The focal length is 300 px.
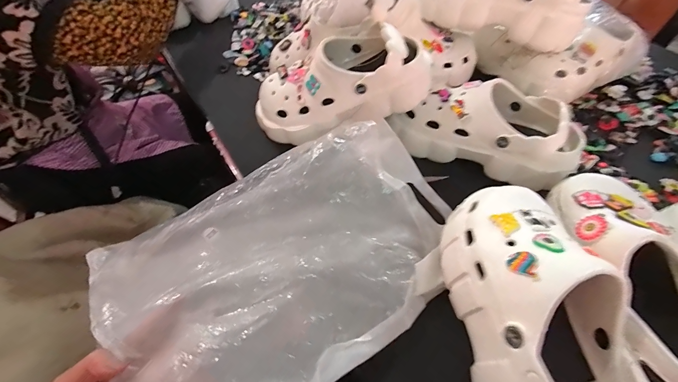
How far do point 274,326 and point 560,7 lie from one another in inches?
22.70

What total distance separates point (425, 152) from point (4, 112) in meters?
0.779

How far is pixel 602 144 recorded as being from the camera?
0.480 m

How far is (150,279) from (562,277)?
0.354m

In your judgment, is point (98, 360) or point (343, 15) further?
point (343, 15)

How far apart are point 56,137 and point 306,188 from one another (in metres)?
0.634

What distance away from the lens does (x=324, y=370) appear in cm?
27.5

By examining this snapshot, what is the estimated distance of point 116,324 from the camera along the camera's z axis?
10.53 inches

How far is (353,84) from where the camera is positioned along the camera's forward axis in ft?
1.287

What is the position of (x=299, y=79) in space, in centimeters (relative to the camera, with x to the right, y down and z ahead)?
(-5.7, -16.3, 43.3)

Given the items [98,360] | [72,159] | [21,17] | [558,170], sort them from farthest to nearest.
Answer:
1. [72,159]
2. [21,17]
3. [558,170]
4. [98,360]

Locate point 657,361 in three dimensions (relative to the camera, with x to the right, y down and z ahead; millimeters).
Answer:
(239, 127, 222)

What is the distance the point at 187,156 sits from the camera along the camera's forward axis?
2.804 ft

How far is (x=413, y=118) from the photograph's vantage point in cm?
44.1

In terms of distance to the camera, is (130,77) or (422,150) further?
(130,77)

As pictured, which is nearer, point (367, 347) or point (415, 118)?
point (367, 347)

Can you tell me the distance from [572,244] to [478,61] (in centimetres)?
43.4

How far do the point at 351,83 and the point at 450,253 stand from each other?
0.244 meters

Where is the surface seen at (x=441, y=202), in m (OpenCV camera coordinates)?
(0.133, 0.015, 0.385)

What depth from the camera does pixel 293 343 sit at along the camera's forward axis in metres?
0.278

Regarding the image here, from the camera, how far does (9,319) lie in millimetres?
484

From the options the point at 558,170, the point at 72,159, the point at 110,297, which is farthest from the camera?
the point at 72,159

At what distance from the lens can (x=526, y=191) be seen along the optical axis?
32.9 centimetres
